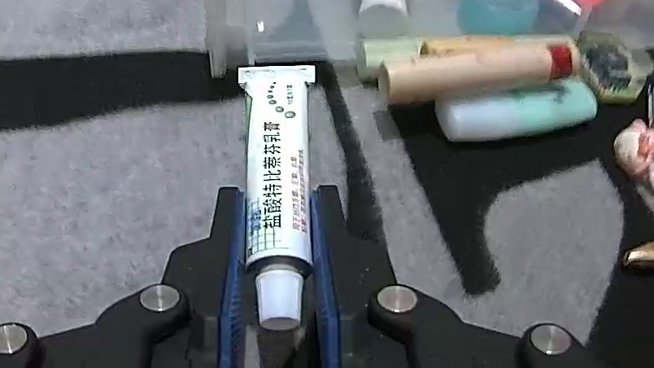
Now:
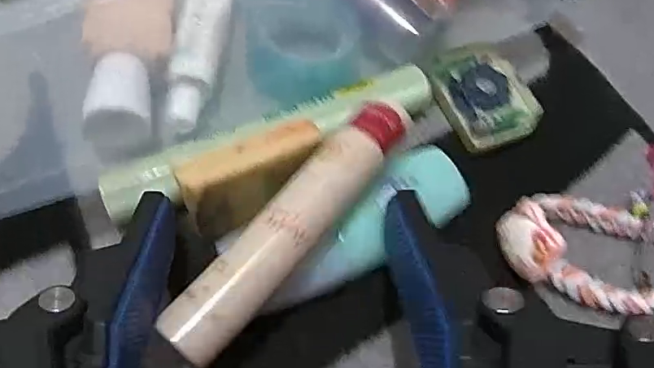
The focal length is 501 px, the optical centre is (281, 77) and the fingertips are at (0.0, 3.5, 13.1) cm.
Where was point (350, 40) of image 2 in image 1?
[530, 6]
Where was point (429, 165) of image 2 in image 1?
[578, 88]
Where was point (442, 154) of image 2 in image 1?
[585, 86]
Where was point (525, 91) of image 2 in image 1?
[637, 69]
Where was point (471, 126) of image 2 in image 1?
[600, 81]
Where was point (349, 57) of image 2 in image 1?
[527, 18]
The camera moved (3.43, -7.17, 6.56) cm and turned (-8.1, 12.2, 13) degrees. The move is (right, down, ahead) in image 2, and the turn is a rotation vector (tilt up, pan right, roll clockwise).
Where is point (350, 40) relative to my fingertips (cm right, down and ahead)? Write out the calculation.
In image 1: (530, 6)
Lens distortion: too large to triangulate
Depth ≈ 14.2 cm
Right of the camera = (x - centre x) · depth / focal length = (350 - 281) · 14.2 / 501 = 2.0 cm
Down from the camera = (y - centre y) · depth / focal length = (40 - 77) · 14.2 / 501 = -1.0 cm
From the fingertips = (right, down, depth) - fingertips = (2.0, -1.0, 14.2) - (0.0, 3.5, 13.1) = (2.0, -4.5, 1.1) cm
Between the fingers? no
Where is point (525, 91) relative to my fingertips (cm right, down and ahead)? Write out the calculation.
In image 1: (637, 69)
Lens distortion: too large to triangulate
Depth ≈ 15.7 cm
Right of the camera ≈ 8.3 cm
Down from the camera ≈ 0.5 cm
From the fingertips = (right, down, depth) - fingertips = (8.3, 0.5, 15.7) - (0.0, 3.5, 13.1) = (8.3, -3.0, 2.6) cm
Between the fingers? no
